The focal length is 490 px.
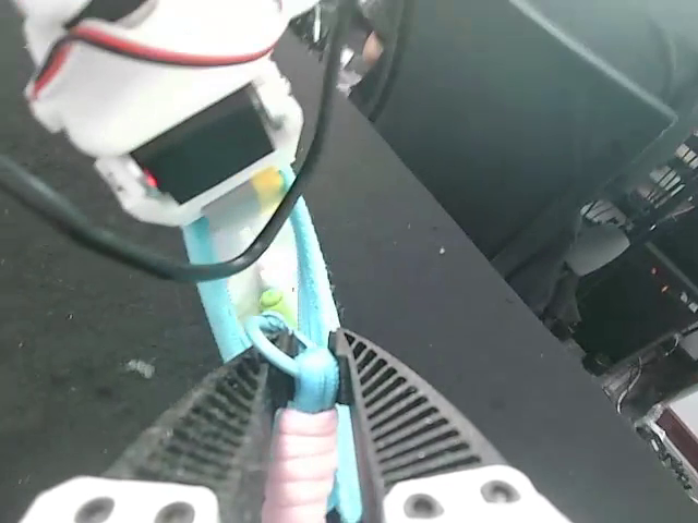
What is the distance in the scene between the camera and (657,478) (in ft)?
1.33

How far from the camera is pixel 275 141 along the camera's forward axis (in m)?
0.12

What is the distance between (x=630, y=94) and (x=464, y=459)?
576 millimetres

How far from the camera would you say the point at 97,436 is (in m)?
0.27

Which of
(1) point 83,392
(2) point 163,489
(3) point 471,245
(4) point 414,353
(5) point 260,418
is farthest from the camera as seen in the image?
(3) point 471,245

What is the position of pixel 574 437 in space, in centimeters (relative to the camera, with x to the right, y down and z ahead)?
(18.6, 14.5, 40.0)

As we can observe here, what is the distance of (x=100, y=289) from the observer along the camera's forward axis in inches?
12.72

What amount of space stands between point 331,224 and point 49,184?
0.22 m

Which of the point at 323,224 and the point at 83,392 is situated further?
the point at 323,224

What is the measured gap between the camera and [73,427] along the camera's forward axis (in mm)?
268

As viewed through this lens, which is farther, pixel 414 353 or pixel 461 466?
pixel 414 353

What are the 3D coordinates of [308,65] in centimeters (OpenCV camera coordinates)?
(-4.4, -23.7, 61.2)

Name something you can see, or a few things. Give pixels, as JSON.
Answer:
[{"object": "blue zip band", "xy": [311, 256]}]

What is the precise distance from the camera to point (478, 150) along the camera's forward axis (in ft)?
2.21

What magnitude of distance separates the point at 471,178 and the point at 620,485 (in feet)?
1.40

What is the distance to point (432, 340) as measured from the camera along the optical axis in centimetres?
40.7

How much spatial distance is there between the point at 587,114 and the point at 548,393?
0.34 metres

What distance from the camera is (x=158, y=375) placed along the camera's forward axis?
0.30 metres
